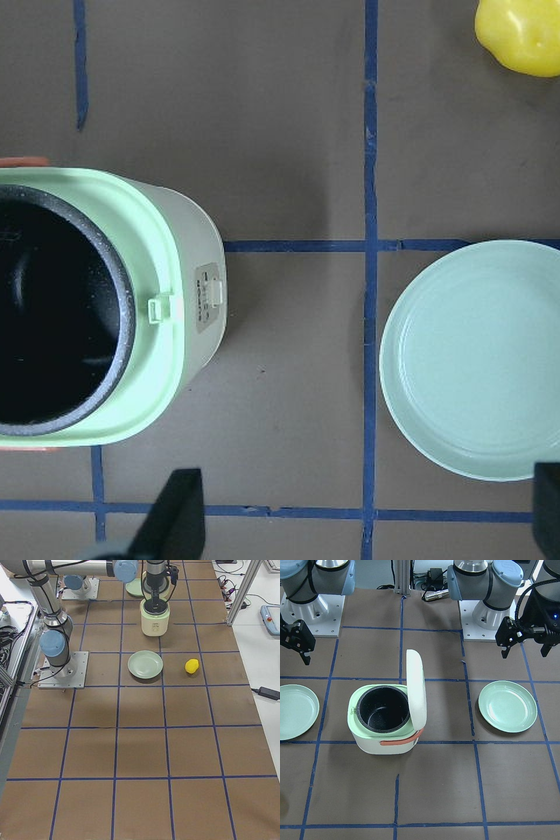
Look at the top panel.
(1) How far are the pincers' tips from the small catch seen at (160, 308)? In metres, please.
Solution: That's about 0.174 metres.
